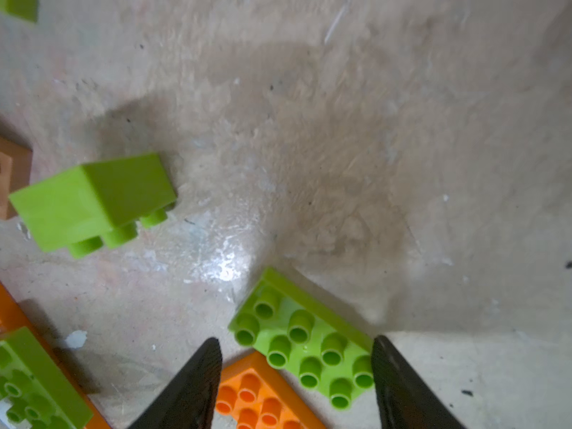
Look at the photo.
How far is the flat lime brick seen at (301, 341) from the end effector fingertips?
0.5 cm
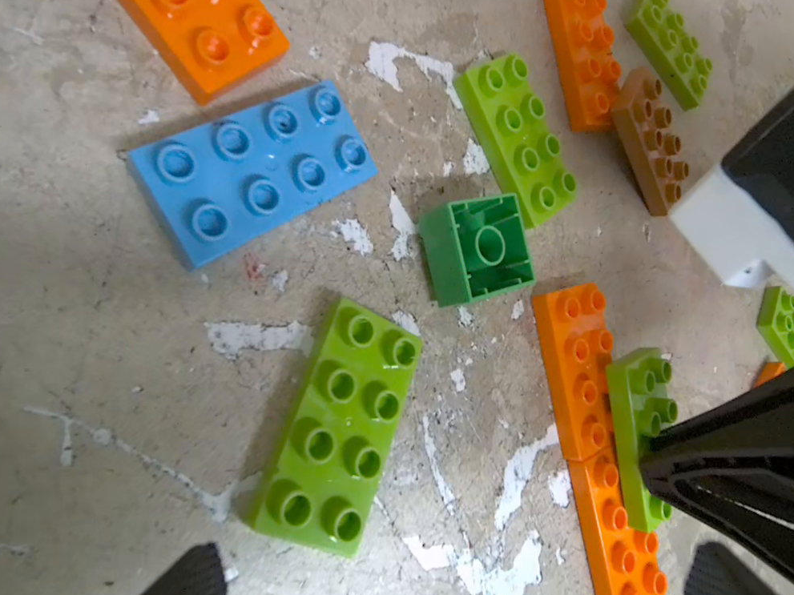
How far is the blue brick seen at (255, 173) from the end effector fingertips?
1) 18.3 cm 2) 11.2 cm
2
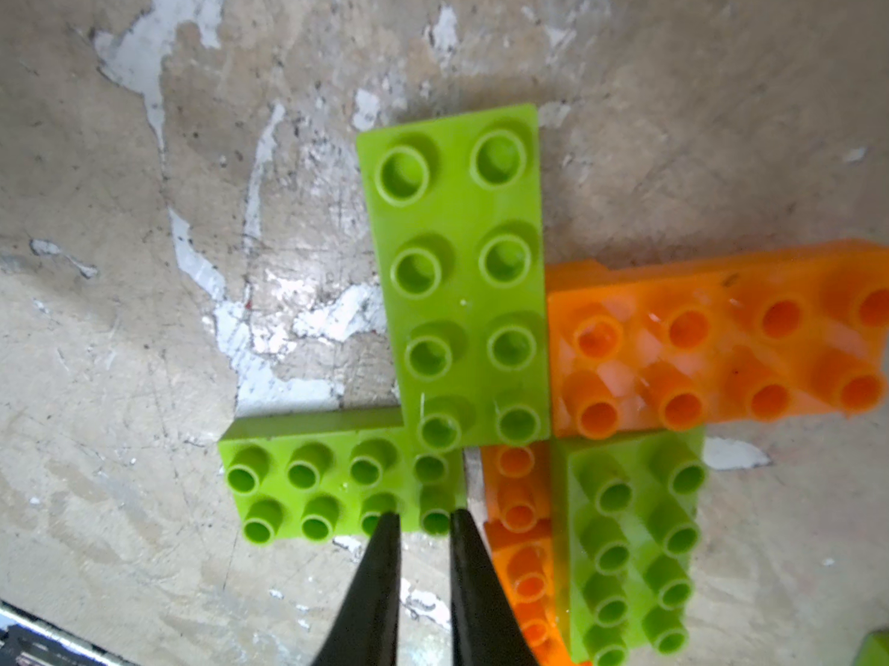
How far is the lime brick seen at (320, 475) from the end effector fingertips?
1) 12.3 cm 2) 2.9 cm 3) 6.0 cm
2
